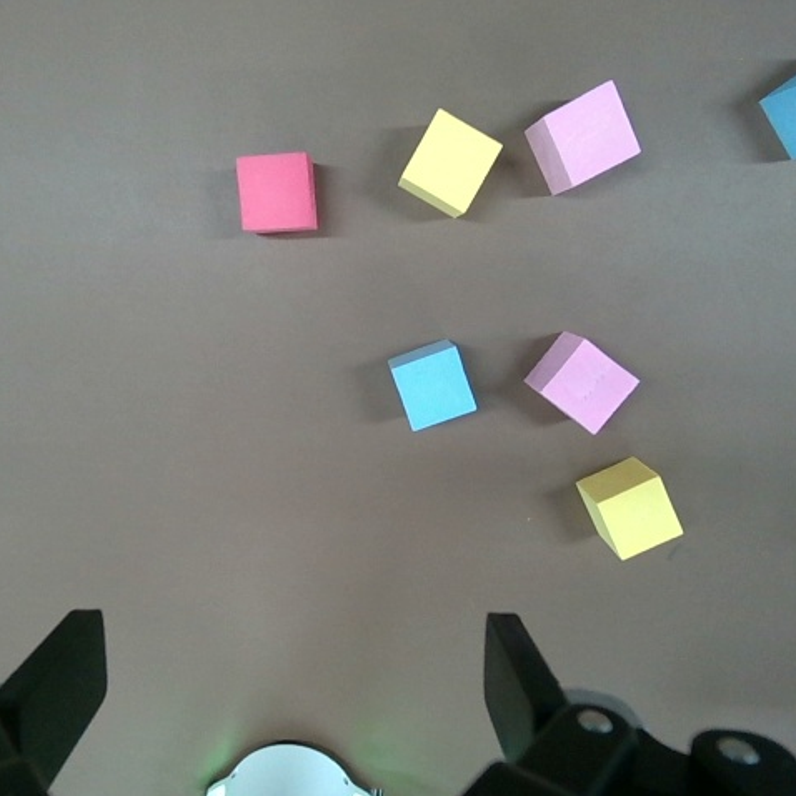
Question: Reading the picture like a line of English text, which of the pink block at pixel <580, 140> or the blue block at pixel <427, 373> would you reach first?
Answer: The blue block

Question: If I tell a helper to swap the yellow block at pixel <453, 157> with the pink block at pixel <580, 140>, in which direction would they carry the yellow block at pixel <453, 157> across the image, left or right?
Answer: Right

